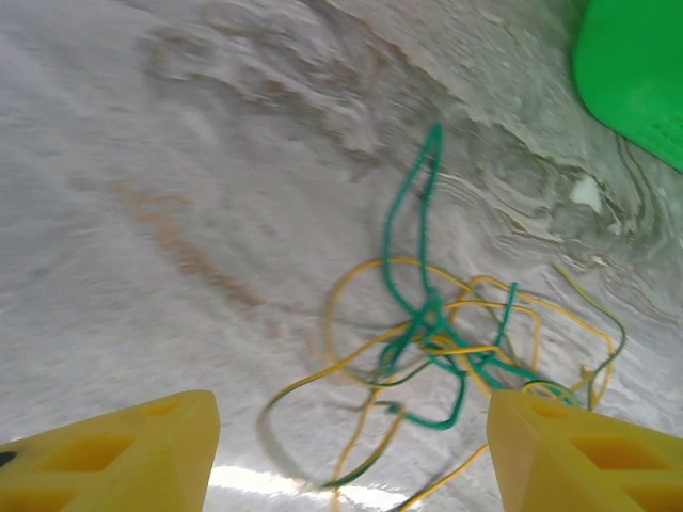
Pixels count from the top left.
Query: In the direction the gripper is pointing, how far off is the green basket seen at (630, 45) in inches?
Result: 5.2 inches.
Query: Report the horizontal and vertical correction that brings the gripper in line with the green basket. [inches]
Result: Right: 4.7 inches and up: 3.0 inches.
